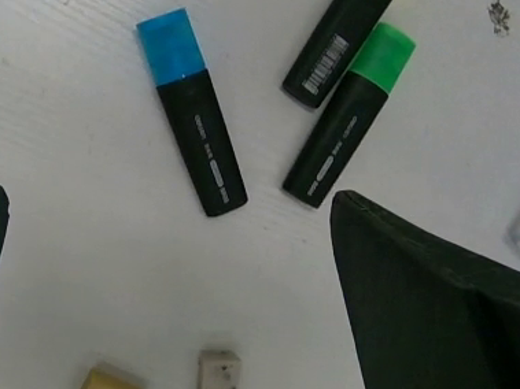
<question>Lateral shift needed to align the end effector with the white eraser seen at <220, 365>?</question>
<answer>It's 2.4 cm right.</answer>
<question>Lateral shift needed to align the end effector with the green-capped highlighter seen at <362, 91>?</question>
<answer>It's 9.8 cm right.</answer>
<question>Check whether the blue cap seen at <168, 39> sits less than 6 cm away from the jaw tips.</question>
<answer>no</answer>
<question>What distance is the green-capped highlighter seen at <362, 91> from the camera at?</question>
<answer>Maybe 28.2 cm.</answer>
